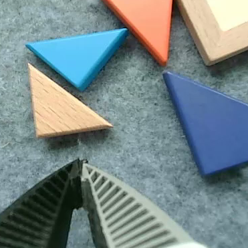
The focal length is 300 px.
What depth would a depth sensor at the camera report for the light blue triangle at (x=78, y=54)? I'd estimate 13.3 centimetres.
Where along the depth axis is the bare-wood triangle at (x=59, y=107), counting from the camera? It's 13.1 centimetres away.
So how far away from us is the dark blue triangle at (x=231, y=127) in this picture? Maybe 12.6 centimetres.
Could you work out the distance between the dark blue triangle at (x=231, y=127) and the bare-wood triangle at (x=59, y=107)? Best guess: 7.2 centimetres.
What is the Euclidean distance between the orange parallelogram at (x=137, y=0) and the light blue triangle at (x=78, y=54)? approx 3.5 centimetres
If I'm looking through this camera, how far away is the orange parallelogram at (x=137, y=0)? Maybe 13.3 centimetres.
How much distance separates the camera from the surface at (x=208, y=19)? Around 13.1 centimetres.
